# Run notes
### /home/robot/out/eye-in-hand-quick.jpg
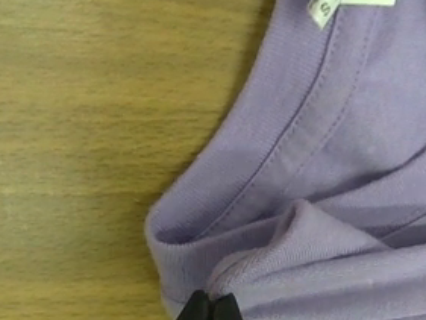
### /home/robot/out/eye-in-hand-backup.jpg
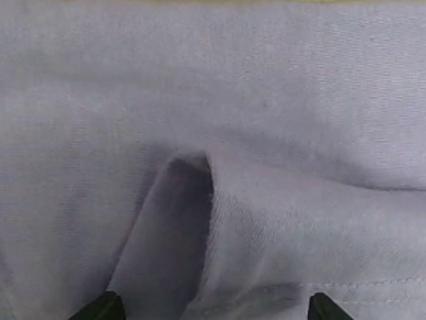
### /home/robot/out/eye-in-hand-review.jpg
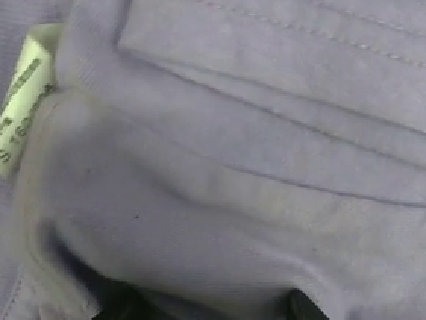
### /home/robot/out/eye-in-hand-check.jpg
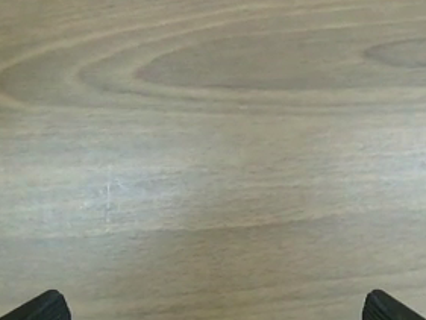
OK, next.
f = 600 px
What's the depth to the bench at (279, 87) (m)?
0.252 meters
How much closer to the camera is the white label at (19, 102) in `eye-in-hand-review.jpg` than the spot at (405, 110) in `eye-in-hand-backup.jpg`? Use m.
0.025 meters
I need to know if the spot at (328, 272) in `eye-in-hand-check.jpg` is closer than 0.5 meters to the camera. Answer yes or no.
yes
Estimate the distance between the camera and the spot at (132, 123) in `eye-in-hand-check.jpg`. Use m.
0.249 meters
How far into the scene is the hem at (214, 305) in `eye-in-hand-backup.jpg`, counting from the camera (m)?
0.145 meters
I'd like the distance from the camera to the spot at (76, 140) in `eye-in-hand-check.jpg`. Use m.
0.248 meters
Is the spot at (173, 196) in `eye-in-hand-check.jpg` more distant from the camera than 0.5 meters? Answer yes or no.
no
